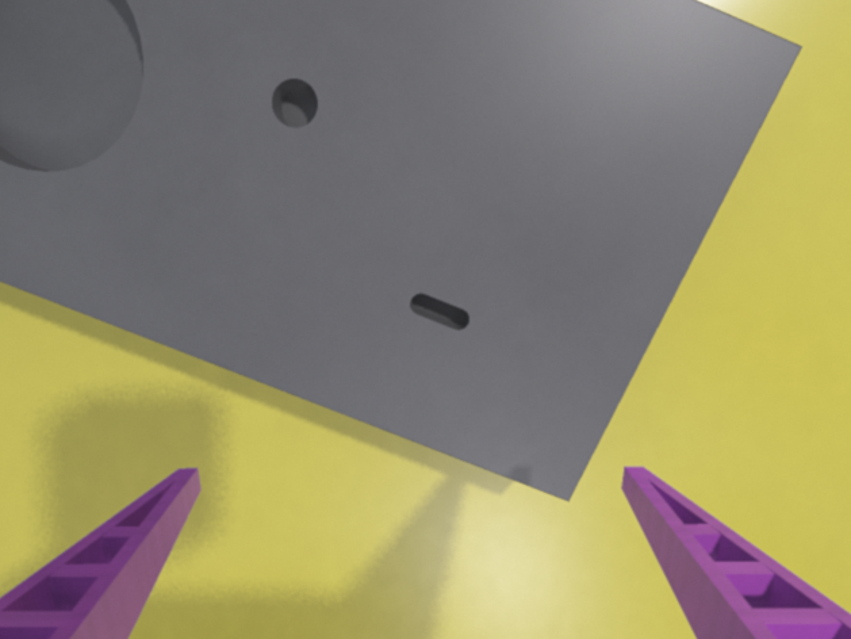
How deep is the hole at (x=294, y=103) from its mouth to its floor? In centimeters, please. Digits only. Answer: 0.9
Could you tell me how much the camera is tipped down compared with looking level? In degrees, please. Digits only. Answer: 78
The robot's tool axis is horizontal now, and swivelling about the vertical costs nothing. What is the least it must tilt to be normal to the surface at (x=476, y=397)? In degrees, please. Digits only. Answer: 90
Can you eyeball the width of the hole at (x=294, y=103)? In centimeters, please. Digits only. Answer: 1.0
